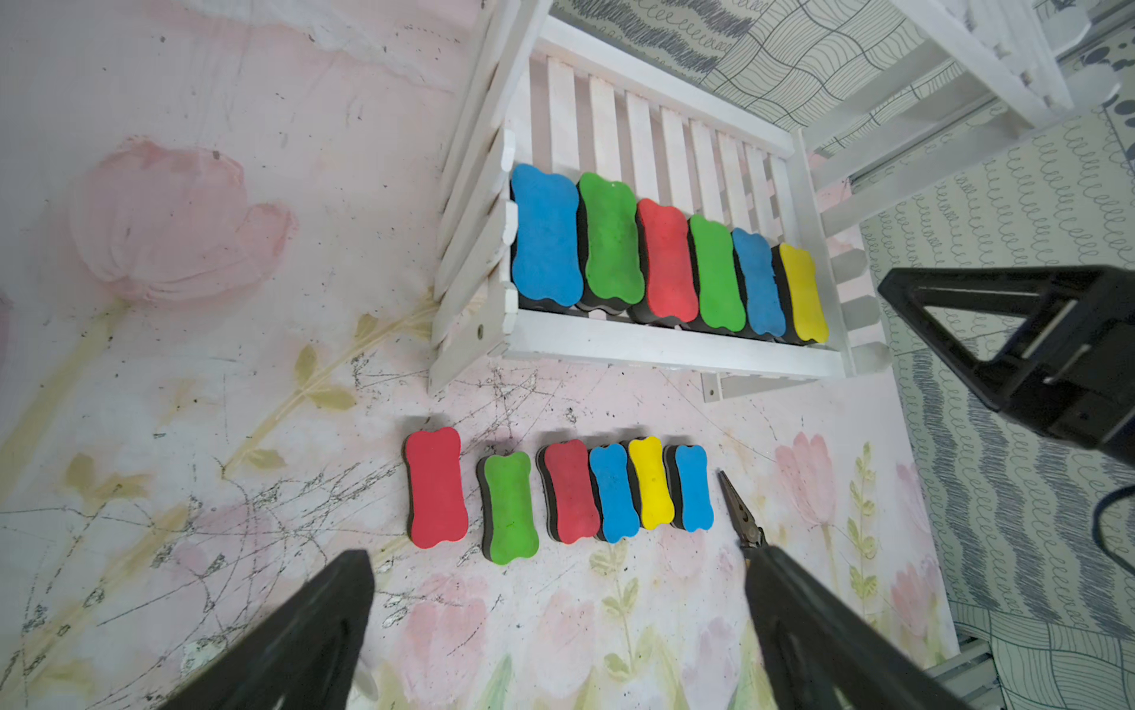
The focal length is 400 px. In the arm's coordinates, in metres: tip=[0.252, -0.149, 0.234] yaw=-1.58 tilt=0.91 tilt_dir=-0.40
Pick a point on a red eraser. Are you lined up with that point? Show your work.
Red eraser: at (439, 516)
Where the gripper would land if it went straight down: (428, 526)
Gap right in the picture ≈ 0.006 m
Gap up in the picture ≈ 0.006 m
Picture right, in the arm's axes = (cos(yaw), sin(yaw)) = (cos(-1.58), sin(-1.58)) = (-0.009, -1.000)
Picture up, in the arm's axes = (-sin(yaw), cos(yaw)) = (1.000, -0.009)
Move = gap right * picture right + gap up * picture up = 0.006 * (-0.009, -1.000) + 0.006 * (1.000, -0.009) = (0.006, -0.006) m
New position = tip + move = (0.252, -0.149) + (0.006, -0.006) = (0.258, -0.155) m
Length of the move = sqrt(0.006^2 + (-0.006)^2) = 0.008 m
Lined up (within 0.02 m)? 0.008 < 0.02, so yes
